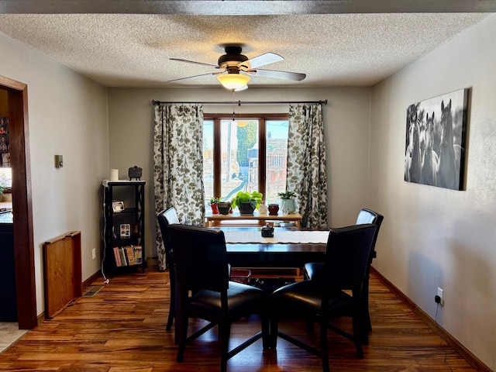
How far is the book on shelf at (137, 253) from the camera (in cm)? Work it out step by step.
Edges: (137, 245), (138, 264)
True span: about 23.7 cm
Apparent span = sqrt((138 - 137)^2 + (264 - 245)^2) = 19 px
Focal length: about 350 px
Distance from the camera = focal length * true span / apparent span = 350 * 23.7 / 19 = 436.6 cm
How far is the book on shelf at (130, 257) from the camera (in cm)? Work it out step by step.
Edges: (128, 246), (132, 265)
True span: about 24.3 cm
Apparent span = sqrt((132 - 128)^2 + (265 - 246)^2) = 19 px
Distance from the camera = focal length * true span / apparent span = 350 * 24.3 / 19 = 447.6 cm
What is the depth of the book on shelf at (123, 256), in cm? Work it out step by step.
Edges: (121, 247), (124, 266)
True span: about 23.1 cm
Apparent span = sqrt((124 - 121)^2 + (266 - 247)^2) = 19 px
Distance from the camera = focal length * true span / apparent span = 350 * 23.1 / 19 = 425.5 cm
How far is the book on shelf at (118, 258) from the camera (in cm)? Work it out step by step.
Edges: (115, 247), (119, 266)
True span: about 24.0 cm
Apparent span = sqrt((119 - 115)^2 + (266 - 247)^2) = 19 px
Distance from the camera = focal length * true span / apparent span = 350 * 24.0 / 19 = 442.1 cm
